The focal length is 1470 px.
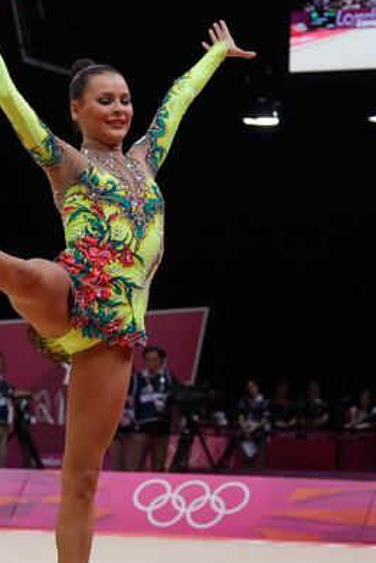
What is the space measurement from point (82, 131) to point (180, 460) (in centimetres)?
1121

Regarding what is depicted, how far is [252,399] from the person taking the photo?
681 inches

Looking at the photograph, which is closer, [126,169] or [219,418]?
[126,169]

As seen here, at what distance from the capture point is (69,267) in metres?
4.30

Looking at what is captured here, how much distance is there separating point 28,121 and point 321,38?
867 centimetres

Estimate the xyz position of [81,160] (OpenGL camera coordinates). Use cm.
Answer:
(-32, 37, -448)

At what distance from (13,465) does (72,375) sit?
1456cm

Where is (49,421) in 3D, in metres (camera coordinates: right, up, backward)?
(-1.92, -1.94, -20.54)

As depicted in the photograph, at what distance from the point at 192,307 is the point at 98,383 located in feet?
59.1

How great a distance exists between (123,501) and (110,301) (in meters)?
6.79

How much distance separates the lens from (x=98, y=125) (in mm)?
4586

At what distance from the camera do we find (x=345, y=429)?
17.9 metres

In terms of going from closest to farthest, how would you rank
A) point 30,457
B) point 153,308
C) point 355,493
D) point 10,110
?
point 10,110
point 355,493
point 30,457
point 153,308

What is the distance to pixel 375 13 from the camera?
12.5 m

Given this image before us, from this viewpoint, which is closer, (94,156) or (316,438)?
(94,156)

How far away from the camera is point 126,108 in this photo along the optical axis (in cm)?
460

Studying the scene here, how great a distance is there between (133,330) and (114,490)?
6809 mm

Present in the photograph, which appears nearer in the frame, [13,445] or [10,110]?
[10,110]

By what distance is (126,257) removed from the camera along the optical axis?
4.43m

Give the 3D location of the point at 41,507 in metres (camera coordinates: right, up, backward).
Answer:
(-1.10, -1.69, -11.08)

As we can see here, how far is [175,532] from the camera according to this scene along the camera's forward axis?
10670mm

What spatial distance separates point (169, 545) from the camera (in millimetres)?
9660

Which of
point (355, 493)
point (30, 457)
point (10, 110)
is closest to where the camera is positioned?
point (10, 110)
